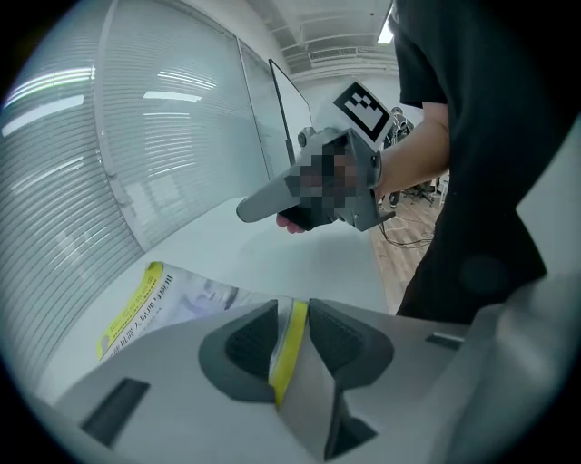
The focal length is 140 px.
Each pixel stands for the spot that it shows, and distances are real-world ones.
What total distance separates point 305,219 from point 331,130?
0.105 meters

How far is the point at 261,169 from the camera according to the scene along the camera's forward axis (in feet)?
3.472

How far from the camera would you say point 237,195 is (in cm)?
80.2

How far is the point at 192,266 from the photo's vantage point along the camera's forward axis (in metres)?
0.247

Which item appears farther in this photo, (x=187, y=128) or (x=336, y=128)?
(x=187, y=128)

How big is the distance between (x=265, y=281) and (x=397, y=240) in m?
1.696

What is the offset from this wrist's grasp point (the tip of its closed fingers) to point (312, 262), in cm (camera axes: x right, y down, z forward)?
(2.3, -0.9, 9.0)

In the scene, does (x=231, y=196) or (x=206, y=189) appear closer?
(x=206, y=189)

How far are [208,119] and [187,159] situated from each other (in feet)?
0.917

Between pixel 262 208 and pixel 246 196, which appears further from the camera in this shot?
pixel 246 196

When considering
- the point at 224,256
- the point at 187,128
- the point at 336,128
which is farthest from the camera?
the point at 187,128

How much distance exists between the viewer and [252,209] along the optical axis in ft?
0.439

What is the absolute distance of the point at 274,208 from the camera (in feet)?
0.433

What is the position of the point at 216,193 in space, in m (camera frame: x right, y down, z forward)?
(-0.390, -0.206, 0.647)

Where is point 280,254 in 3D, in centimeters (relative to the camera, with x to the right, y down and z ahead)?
(-1.8, 3.6, 23.0)

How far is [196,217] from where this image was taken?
543mm

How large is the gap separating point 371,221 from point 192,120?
81.3 cm

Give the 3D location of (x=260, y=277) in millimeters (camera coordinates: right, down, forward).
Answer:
(-45, 66, 192)

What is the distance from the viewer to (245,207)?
13.4 cm

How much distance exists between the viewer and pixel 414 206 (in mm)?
1958

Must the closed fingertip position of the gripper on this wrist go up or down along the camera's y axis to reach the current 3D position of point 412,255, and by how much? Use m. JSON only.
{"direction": "down", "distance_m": 0.173}

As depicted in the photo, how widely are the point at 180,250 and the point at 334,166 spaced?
42.1cm

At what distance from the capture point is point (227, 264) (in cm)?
23.5

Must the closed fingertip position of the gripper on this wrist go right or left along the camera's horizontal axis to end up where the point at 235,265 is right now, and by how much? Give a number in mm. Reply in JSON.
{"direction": "left", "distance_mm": 107}

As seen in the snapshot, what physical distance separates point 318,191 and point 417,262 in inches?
60.22

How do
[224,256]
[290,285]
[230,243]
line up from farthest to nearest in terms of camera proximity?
1. [230,243]
2. [224,256]
3. [290,285]

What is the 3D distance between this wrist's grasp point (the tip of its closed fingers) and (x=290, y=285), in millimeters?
63
